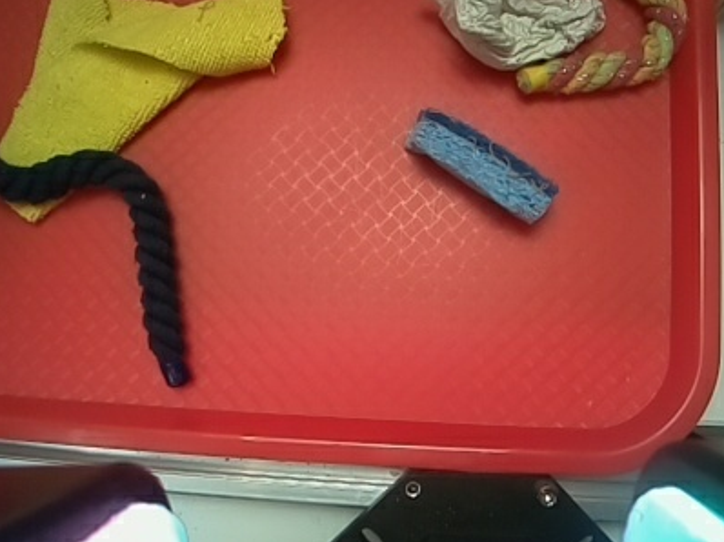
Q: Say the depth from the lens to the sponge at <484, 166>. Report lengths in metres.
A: 0.270 metres
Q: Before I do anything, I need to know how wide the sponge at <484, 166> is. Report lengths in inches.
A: 0.9 inches
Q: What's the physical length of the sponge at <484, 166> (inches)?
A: 2.8 inches
